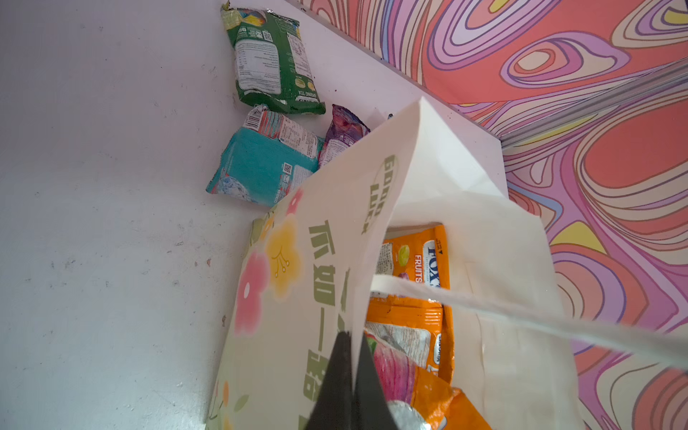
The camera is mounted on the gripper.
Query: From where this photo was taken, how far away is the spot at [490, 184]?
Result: 0.129 m
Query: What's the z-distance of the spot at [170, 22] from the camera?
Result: 0.297 m
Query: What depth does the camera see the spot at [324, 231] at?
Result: 0.122 m
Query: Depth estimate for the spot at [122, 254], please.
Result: 0.233 m
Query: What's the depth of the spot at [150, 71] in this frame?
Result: 0.275 m
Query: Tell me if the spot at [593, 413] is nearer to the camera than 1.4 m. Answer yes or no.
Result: yes
